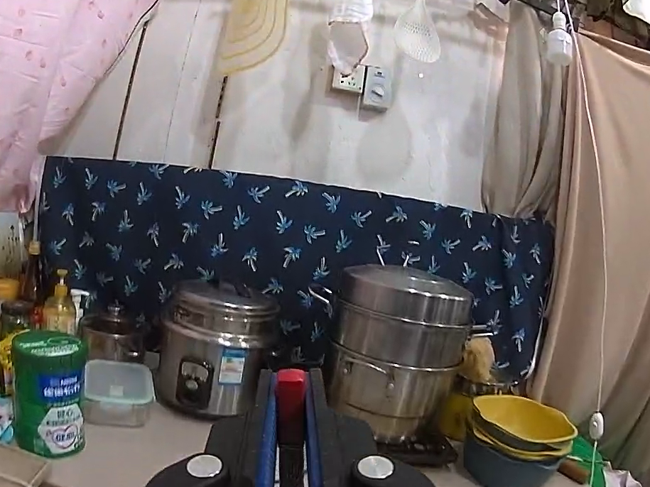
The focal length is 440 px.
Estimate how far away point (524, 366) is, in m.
1.018
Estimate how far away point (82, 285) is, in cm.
112.5
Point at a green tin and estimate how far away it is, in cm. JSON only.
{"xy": [50, 361], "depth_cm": 56.2}
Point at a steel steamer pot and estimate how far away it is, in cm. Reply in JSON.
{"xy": [401, 322], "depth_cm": 74.5}
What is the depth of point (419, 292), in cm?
74.0
